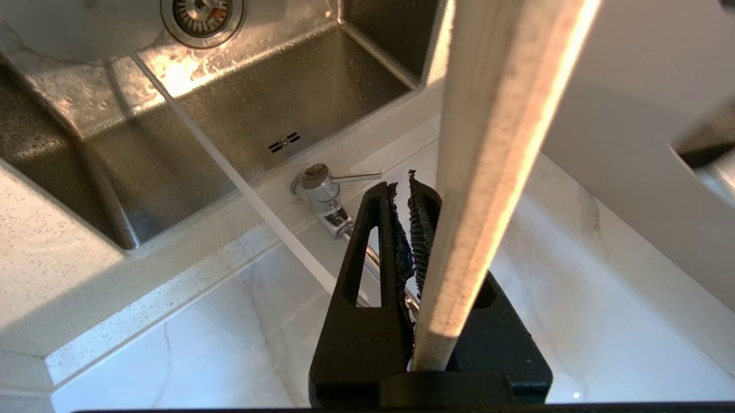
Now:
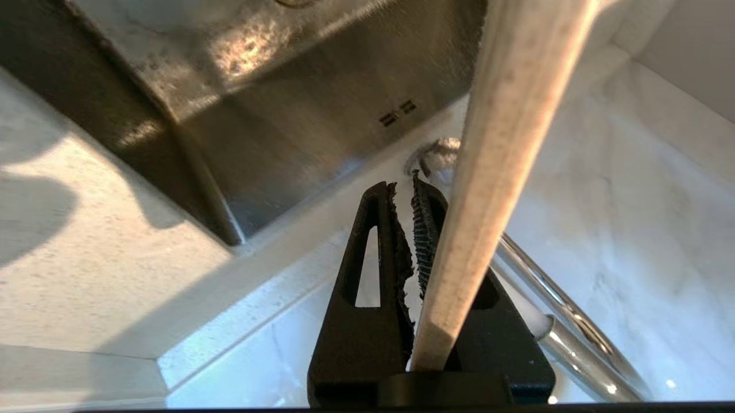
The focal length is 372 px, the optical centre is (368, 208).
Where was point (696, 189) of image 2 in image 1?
[523, 211]
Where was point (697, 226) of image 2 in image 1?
[521, 239]
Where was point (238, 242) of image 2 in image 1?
[132, 246]
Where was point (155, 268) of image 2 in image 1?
[46, 264]
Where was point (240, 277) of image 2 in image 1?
[134, 278]
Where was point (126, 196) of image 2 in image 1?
[20, 199]
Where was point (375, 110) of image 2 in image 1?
[265, 138]
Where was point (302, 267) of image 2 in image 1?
[197, 271]
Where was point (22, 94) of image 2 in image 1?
out of view
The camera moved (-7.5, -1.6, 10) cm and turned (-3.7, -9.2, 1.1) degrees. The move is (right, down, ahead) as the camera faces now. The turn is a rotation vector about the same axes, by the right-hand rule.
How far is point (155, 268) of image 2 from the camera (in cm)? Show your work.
In image 1: (46, 264)
Lens distortion: small
Without the rotation = (46, 264) rotated by (3.7, 9.2, -1.1) degrees = (141, 240)
Disparity in y = 240 - 268 = -28 px
Pixels from centre = 240 - 208 = 32 px
Depth = (focal length * move down - pixels from centre * move ahead) / disparity = (372 * (-1.6) - 32 * 10) / (-28) = (-595.2 - 320) / (-28) = -915.2 / (-28) = 32.7 cm
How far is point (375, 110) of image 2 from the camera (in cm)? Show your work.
In image 1: (265, 138)
Lens distortion: small
Without the rotation = (265, 138) rotated by (3.7, 9.2, -1.1) degrees = (325, 117)
Disparity in x = 325 - 375 = -50 px
Pixels from centre = 325 - 368 = -43 px
Depth = (focal length * move right - pixels from centre * move ahead) / disparity = (372 * (-7.5) - (-43) * 10) / (-50) = (-2790 - (-430)) / (-50) = -2360 / (-50) = 47.2 cm
